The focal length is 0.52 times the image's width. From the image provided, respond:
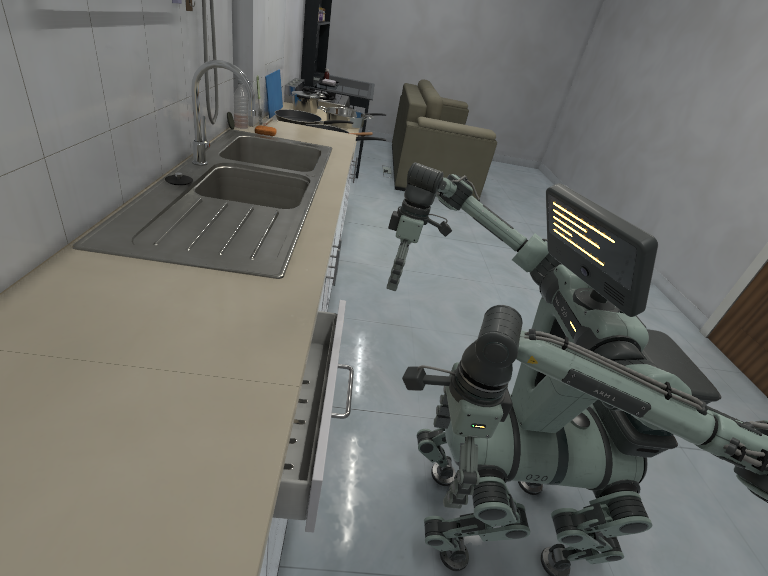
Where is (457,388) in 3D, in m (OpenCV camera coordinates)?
(0.090, 0.123, 0.507)

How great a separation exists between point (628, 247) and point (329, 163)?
1371 mm

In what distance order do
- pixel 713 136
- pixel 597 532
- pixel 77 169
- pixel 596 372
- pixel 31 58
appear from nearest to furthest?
1. pixel 596 372
2. pixel 31 58
3. pixel 77 169
4. pixel 597 532
5. pixel 713 136

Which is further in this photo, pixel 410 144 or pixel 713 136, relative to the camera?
pixel 410 144

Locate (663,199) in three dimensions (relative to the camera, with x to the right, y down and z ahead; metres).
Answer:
(2.259, -0.715, 3.338)

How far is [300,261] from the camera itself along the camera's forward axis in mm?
1097

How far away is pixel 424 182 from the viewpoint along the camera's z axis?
2.817 feet

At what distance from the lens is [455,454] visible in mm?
1138

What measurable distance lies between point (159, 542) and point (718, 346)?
10.613ft

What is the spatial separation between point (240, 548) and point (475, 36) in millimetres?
5628

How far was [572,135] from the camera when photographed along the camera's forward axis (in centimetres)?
496.0

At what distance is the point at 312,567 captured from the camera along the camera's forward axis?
4.038ft

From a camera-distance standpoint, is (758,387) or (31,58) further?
(758,387)

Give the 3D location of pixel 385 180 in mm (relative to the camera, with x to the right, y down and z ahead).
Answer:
(15, -1102, 4234)

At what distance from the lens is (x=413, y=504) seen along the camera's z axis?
144.6 centimetres

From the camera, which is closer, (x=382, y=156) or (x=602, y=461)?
(x=602, y=461)

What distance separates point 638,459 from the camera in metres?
1.13

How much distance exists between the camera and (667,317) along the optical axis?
9.462 feet

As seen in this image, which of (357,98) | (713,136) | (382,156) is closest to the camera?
(713,136)

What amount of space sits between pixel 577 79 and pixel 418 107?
8.396 feet

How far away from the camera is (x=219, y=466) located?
1.955 feet

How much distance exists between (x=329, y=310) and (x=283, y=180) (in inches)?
33.55

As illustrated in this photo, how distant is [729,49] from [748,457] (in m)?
3.75
